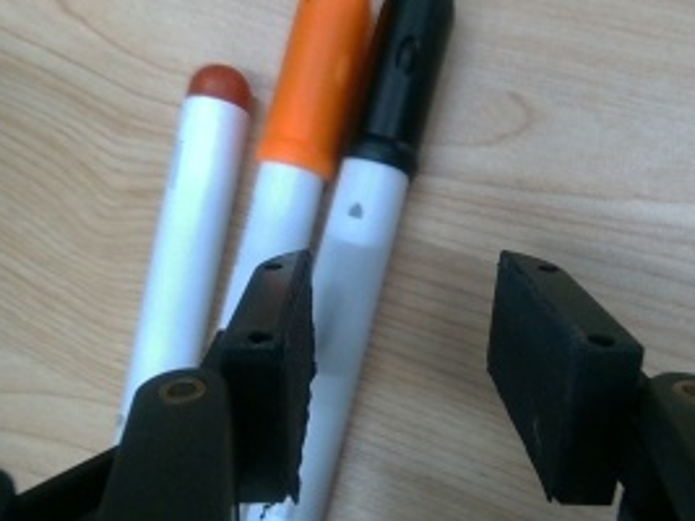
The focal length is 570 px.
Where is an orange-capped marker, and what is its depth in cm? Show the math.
Pixel: (326, 42)
Endpoints: (263, 140), (336, 159)
Span in pixels = √((336 − 263)² + (159 − 140)²) = 75 px
True span ≈ 1.6 cm
Distance = focal length × true span / span in pixels = 570 × 1.6 / 75 = 12.2 cm
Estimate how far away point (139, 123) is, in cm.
14.2
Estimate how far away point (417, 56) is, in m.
0.12
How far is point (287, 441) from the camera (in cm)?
7.3
